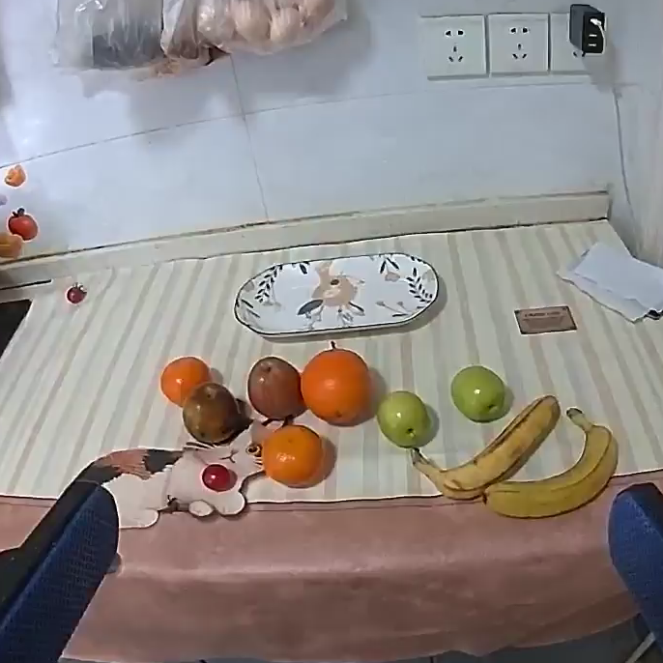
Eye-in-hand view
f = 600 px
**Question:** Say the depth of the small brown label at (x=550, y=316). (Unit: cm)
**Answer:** About 74.2 centimetres.

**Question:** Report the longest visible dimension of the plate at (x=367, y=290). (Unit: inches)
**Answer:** Around 11.0 inches, longest side.

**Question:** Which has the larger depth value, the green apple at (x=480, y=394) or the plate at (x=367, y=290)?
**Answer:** Farther: the plate

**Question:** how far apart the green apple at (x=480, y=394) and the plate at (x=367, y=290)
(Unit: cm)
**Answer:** roughly 26.6 centimetres

